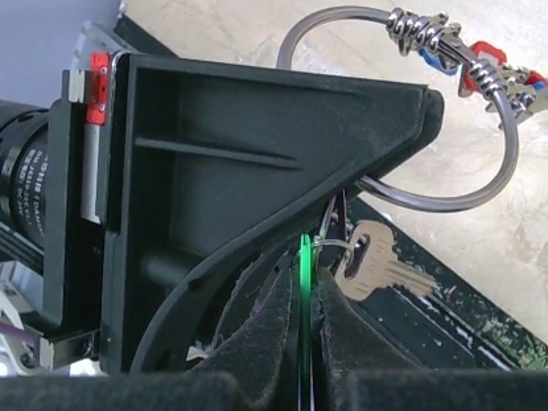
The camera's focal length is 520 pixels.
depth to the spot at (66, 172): 0.154 meters
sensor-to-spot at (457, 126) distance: 0.374 meters
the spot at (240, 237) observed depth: 0.145 meters
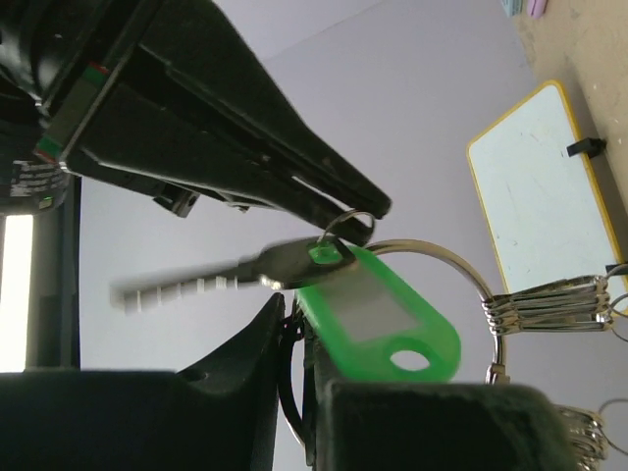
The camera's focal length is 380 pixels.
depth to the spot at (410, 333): 0.091 meters
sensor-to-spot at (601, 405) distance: 0.561 meters
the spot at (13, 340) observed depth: 1.334 meters
